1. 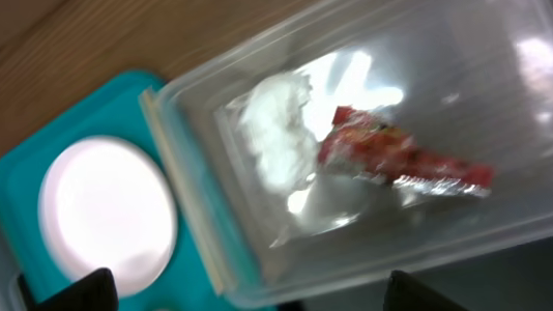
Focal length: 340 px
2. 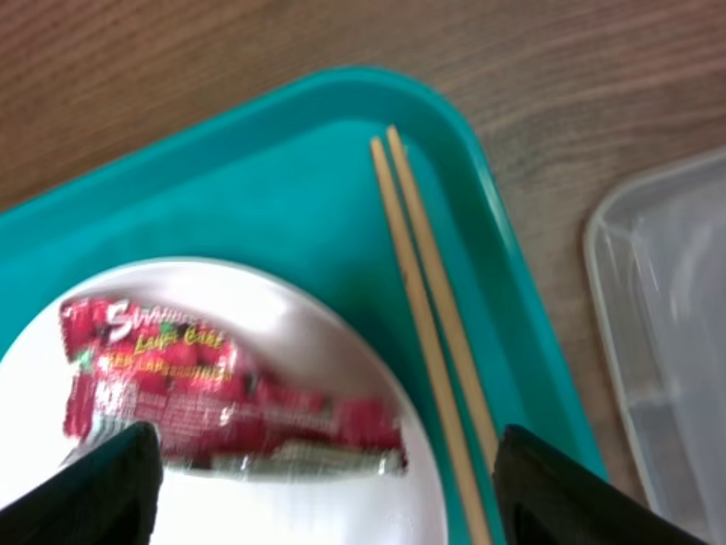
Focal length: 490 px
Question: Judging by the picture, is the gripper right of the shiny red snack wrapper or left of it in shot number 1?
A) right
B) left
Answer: B) left

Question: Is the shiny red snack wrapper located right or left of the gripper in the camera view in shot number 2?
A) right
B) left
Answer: B) left

